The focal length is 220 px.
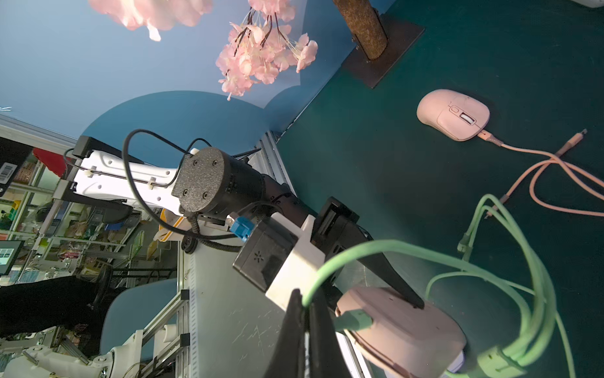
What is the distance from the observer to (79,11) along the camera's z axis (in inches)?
15.60

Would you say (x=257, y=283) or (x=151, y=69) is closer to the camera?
(x=257, y=283)

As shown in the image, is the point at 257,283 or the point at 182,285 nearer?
the point at 257,283

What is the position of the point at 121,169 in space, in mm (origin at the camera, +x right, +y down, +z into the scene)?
(-263, -27, 317)

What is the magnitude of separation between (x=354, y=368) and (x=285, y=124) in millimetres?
601

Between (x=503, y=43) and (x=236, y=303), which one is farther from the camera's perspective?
(x=236, y=303)

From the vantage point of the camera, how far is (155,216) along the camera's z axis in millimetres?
267

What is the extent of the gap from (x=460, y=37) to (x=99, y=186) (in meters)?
0.640

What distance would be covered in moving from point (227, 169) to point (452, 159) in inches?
13.50

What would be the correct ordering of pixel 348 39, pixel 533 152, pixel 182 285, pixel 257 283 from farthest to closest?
pixel 182 285 → pixel 348 39 → pixel 533 152 → pixel 257 283

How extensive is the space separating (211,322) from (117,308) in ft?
3.562

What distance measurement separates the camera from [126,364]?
30.98 inches

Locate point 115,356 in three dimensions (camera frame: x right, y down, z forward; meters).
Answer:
(-0.642, 0.537, 0.784)

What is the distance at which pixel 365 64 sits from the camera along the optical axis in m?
0.520

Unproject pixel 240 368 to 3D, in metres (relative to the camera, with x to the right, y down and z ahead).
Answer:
(-0.138, 0.373, 0.511)

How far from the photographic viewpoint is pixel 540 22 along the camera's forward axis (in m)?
0.318

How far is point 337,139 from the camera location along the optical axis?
516 mm

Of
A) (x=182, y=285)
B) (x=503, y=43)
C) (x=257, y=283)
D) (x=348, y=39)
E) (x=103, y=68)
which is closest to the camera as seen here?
(x=257, y=283)

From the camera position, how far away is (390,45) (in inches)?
19.11

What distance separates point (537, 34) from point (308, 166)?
1.433ft

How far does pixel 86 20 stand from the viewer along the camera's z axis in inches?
16.01

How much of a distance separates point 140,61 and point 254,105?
0.278 m

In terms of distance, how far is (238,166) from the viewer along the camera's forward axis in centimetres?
18.8
